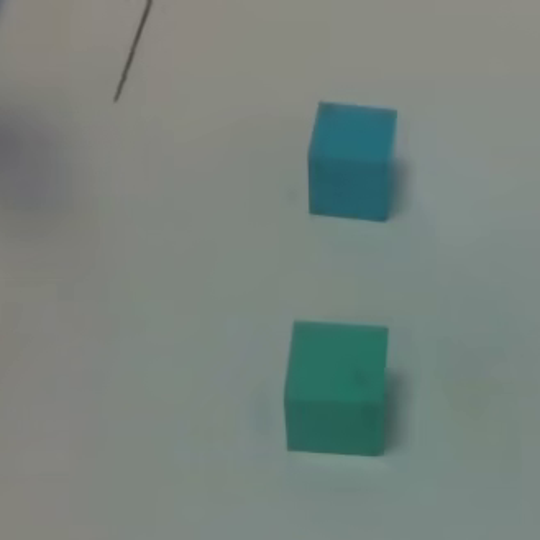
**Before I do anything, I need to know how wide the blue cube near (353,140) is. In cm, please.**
4.1 centimeters, roughly.

